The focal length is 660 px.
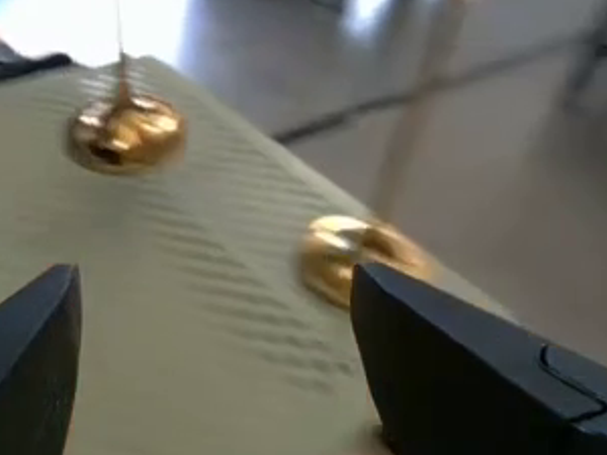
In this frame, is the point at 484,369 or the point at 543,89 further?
the point at 543,89

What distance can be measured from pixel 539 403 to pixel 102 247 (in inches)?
11.13

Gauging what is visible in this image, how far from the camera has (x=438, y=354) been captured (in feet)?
0.28

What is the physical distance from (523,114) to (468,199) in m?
0.74

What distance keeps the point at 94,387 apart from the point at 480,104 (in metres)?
2.74

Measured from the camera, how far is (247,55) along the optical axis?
2.79 m

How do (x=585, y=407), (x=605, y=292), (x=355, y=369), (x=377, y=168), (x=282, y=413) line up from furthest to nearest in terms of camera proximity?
(x=377, y=168)
(x=605, y=292)
(x=355, y=369)
(x=282, y=413)
(x=585, y=407)

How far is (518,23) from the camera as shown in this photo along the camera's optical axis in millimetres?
3626

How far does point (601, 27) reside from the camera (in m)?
2.75

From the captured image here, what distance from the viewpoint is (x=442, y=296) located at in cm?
9.7

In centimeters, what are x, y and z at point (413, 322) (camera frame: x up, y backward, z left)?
(-1.2, -9.0, -1.4)

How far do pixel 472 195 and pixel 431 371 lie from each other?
7.462 ft

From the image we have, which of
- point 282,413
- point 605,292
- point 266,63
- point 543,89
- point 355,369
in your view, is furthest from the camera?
point 543,89

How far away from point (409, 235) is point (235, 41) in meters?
1.32

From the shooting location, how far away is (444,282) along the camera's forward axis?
0.36 m

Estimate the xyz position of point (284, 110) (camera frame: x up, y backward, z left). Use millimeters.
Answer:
(441, -2491, 80)

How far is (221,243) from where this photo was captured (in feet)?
1.14

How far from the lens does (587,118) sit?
2.89 m

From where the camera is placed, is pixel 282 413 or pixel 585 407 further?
pixel 282 413

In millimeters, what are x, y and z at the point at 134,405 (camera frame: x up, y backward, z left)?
(-71, -260, 68)

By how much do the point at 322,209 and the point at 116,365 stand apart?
6.29 inches

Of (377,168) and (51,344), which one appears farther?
(377,168)

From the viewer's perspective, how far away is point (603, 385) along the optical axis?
0.243ft
